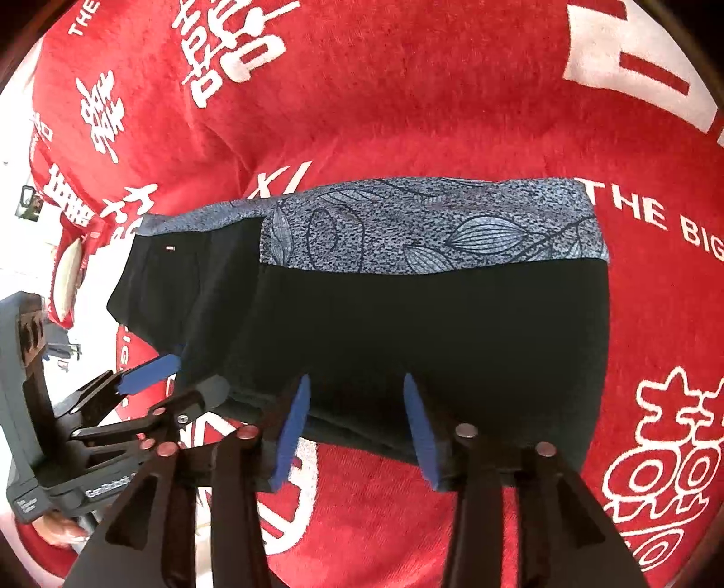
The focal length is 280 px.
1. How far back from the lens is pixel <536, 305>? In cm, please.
11.7 centimeters
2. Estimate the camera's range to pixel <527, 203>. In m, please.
0.121 meters
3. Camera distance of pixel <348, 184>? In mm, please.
190 millimeters
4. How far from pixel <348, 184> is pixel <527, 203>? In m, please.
0.124 meters
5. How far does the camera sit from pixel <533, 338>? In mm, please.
116 millimeters
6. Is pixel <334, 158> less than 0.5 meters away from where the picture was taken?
Yes
